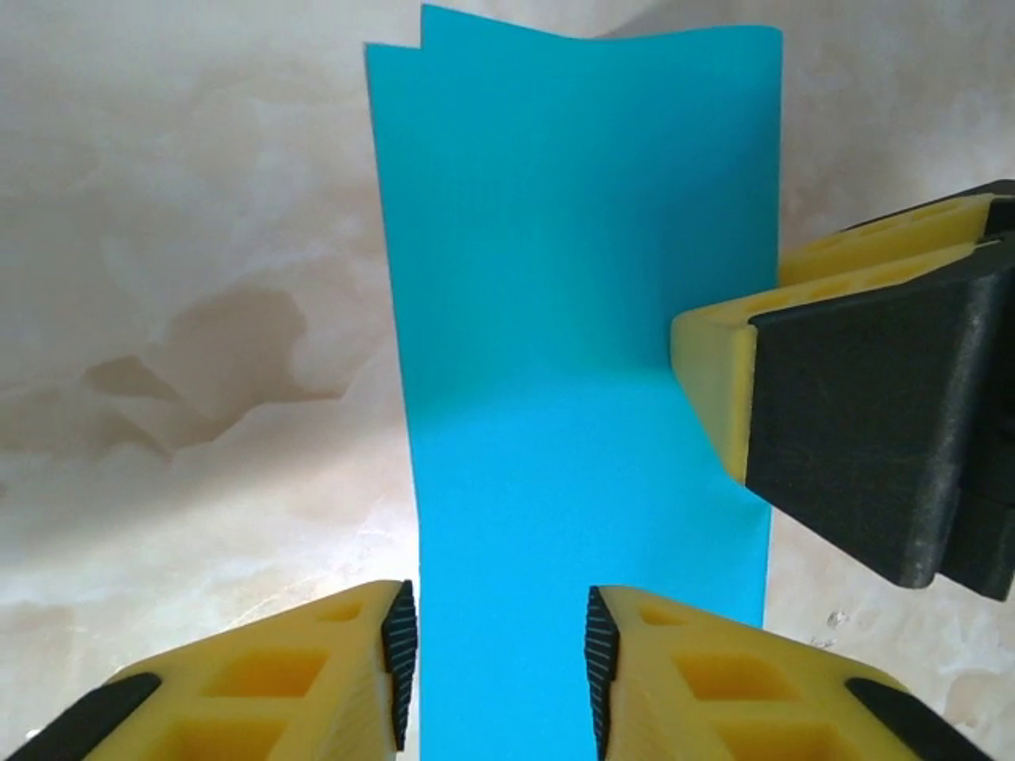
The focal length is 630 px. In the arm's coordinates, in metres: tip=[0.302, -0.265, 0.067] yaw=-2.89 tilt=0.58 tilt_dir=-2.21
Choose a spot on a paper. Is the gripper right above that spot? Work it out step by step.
Paper: at (571, 317)
Going straight down, the gripper lands at: (395, 515)
Offset right in the picture ≈ 0.044 m
Offset up in the picture ≈ 0.044 m
Picture right, in the arm's axes = (cos(yaw), sin(yaw)) = (cos(-2.89), sin(-2.89)) = (-0.969, -0.249)
Picture up, in the arm's axes = (-sin(yaw), cos(yaw)) = (0.249, -0.969)
Move = offset right × picture right + offset up × picture up = 0.044 × (-0.969, -0.249) + 0.044 × (0.249, -0.969) = (-0.032, -0.054) m
Goal = tip + move = (0.302, -0.265) + (-0.032, -0.054) = (0.270, -0.319) m
Length of the move = √((-0.032)² + (-0.054)²) = 0.063 m
Lined up (within 0.02 m)? 0.063 ≥ 0.02, so no
